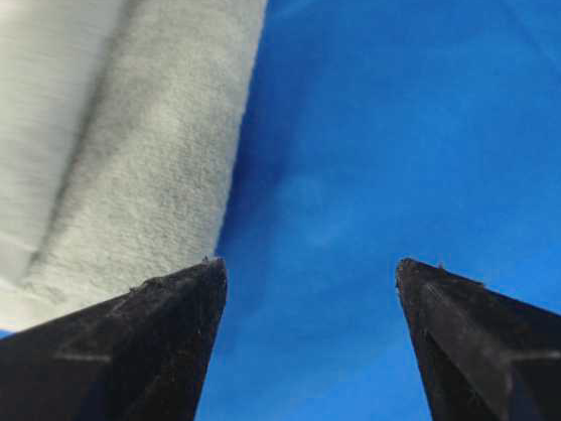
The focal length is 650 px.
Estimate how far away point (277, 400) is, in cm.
31.7
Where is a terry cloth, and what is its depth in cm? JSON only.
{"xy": [139, 212], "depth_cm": 28.7}
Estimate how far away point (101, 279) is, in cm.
28.0
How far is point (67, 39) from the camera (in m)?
0.304
